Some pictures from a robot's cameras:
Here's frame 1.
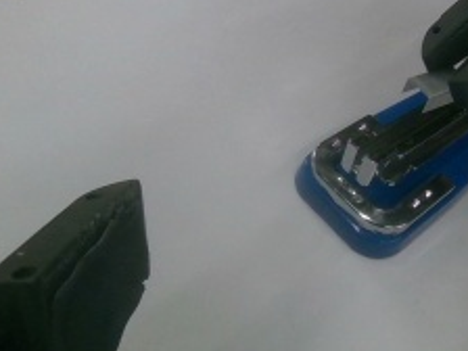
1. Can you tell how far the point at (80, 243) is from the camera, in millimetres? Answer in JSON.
{"result_mm": 75}
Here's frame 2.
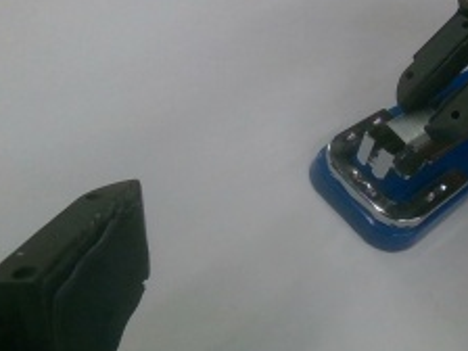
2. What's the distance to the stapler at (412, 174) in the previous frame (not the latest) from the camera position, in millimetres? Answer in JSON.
{"result_mm": 185}
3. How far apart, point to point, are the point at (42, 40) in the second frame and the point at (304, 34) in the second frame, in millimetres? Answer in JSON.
{"result_mm": 147}
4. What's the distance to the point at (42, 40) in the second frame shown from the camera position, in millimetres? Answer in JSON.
{"result_mm": 259}
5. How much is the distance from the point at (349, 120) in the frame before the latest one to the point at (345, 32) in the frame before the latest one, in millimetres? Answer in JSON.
{"result_mm": 78}
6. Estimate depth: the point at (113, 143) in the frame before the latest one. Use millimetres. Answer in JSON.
{"result_mm": 221}
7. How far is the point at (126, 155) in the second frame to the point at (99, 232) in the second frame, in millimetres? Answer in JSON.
{"result_mm": 139}
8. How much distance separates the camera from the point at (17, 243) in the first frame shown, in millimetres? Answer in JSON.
{"result_mm": 188}
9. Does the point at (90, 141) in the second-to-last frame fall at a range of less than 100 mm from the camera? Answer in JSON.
{"result": false}
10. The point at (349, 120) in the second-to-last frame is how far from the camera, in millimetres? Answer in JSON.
{"result_mm": 233}
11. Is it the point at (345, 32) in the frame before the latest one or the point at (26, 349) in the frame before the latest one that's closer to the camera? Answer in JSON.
{"result": "point at (26, 349) in the frame before the latest one"}
